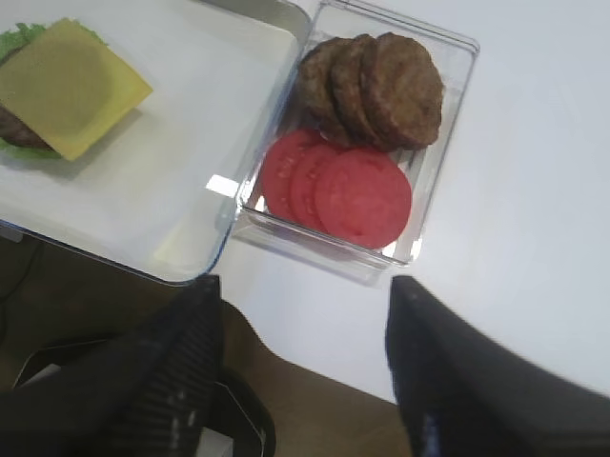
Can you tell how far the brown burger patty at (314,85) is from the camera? Roughly 0.347 m.
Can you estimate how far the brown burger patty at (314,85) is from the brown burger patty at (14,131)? Roughly 0.218 m.
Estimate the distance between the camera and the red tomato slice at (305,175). Roughly 0.357 m.
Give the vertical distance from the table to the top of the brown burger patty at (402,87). Roughly 0.066 m.
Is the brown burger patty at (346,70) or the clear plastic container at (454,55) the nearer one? The brown burger patty.
